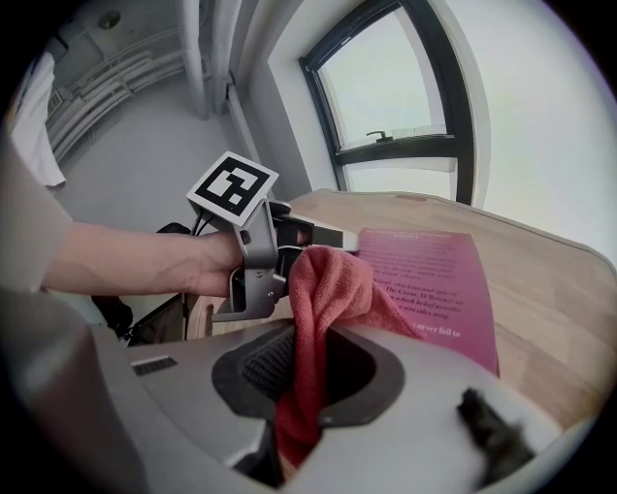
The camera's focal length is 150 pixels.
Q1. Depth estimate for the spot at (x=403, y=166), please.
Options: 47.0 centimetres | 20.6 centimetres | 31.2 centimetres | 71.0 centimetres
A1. 71.0 centimetres

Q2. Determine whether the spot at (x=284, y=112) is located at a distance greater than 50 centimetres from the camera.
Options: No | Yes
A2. Yes

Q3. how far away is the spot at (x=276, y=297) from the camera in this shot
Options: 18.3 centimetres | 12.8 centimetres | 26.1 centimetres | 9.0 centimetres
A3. 12.8 centimetres

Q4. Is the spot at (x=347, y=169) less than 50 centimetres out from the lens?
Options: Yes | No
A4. No

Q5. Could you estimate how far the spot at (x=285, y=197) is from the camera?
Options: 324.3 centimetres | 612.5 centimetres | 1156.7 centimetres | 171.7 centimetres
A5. 171.7 centimetres

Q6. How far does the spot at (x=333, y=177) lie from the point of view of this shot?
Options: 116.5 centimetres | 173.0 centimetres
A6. 116.5 centimetres

